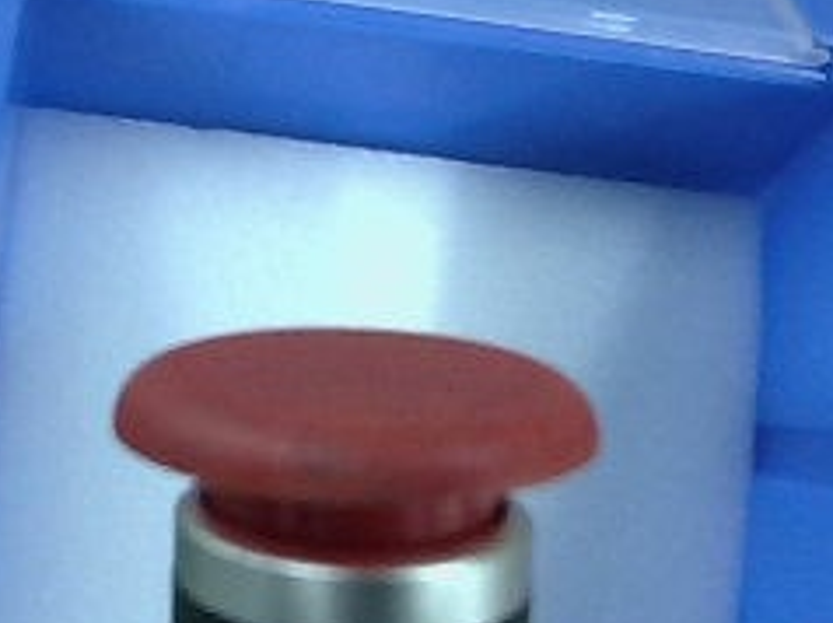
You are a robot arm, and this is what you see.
Based on the photo, the length of the red button at (341, 446) is estimated at 4.0 cm.
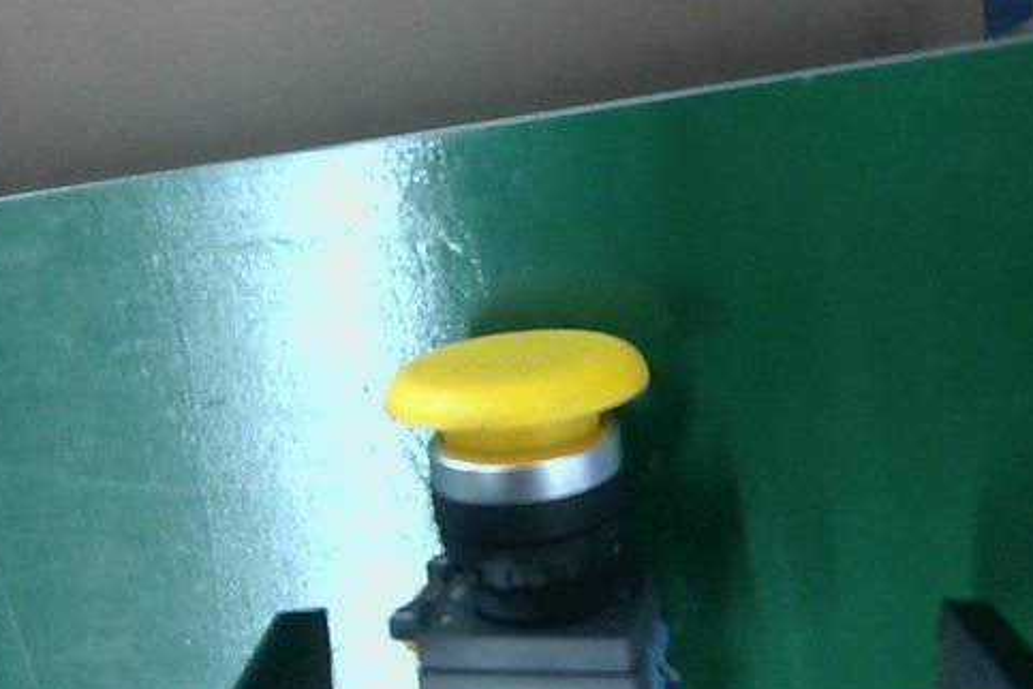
Based on the photo, the length of the yellow cap at (522, 396) is estimated at 3.9 cm.
